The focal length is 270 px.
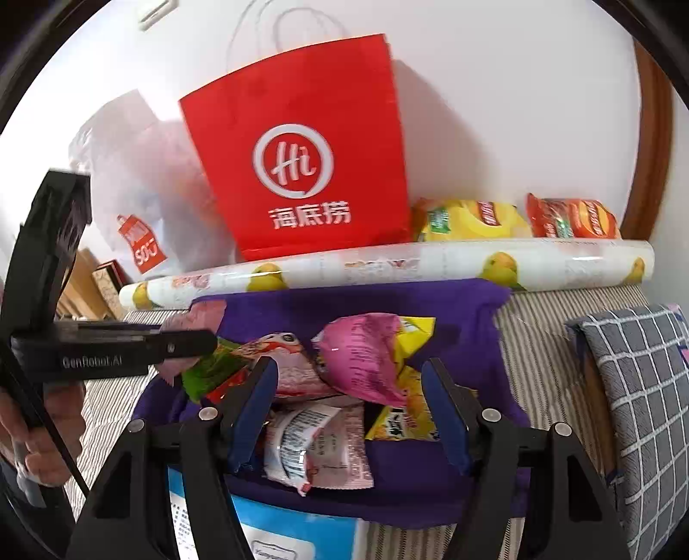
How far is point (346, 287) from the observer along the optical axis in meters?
0.268

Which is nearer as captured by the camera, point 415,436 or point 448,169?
point 415,436

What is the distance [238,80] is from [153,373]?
0.355m

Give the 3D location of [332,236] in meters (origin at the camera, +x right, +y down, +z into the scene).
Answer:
(-0.020, -0.065, 0.300)

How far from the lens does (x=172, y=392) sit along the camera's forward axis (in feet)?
0.719

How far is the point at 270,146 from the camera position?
9.02 inches

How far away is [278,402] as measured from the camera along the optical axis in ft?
0.610

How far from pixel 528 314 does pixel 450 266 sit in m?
0.110

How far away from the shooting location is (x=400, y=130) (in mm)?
209

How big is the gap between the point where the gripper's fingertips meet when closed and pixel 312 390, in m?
0.075

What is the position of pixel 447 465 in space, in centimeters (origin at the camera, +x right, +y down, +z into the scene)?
(7.0, 12.3, 15.2)

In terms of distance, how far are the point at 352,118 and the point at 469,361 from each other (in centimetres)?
23.9

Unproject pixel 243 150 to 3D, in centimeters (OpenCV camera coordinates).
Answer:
(-11.1, -14.9, 23.4)

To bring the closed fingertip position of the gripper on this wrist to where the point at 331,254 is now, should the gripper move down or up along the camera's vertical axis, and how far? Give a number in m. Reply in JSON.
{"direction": "up", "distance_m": 0.076}

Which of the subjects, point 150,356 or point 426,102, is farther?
point 426,102

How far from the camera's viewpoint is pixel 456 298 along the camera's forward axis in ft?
0.783

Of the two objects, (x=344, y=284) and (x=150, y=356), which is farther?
(x=344, y=284)

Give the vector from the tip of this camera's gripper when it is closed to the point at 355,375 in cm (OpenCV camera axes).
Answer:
(0.3, 1.9, 4.4)

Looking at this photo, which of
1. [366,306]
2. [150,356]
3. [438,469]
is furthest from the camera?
[366,306]

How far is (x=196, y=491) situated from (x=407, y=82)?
393 millimetres

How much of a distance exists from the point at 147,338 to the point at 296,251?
0.225m

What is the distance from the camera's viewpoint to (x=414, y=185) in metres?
0.355

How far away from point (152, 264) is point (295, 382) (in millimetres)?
311

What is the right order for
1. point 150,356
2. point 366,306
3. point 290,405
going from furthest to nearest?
point 366,306, point 290,405, point 150,356

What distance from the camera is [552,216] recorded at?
28.1cm

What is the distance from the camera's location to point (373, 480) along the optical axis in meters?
0.155

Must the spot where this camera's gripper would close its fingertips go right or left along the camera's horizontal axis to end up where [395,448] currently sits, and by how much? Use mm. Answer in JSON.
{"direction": "right", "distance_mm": 33}
